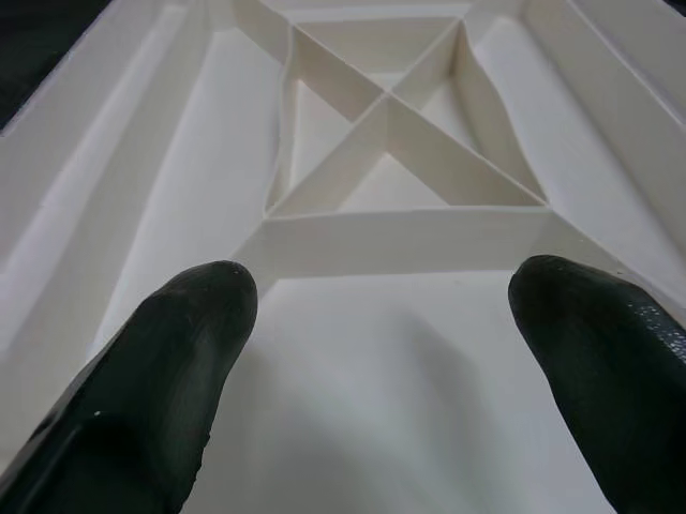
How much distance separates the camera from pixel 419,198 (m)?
0.178 m

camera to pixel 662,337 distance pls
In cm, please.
6.2 cm

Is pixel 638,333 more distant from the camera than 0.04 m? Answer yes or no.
Yes

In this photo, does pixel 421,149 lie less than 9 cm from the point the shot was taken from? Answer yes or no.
No

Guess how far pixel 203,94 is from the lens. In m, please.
0.216 m

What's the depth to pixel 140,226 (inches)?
6.5 in

